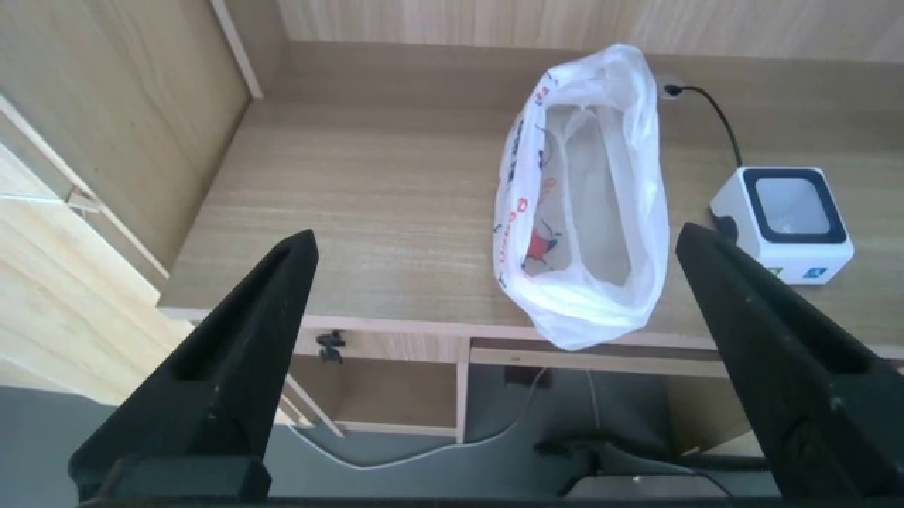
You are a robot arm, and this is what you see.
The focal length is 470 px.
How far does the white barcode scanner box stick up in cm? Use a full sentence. In this pose, the height of the white barcode scanner box is 6.6 centimeters.
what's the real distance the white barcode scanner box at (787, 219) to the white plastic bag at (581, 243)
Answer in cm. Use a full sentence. Measured in 3D, the distance from the white barcode scanner box at (787, 219) to the white plastic bag at (581, 243) is 20.0 centimeters.
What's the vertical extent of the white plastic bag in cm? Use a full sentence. In this pose, the height of the white plastic bag is 9.4 centimeters.
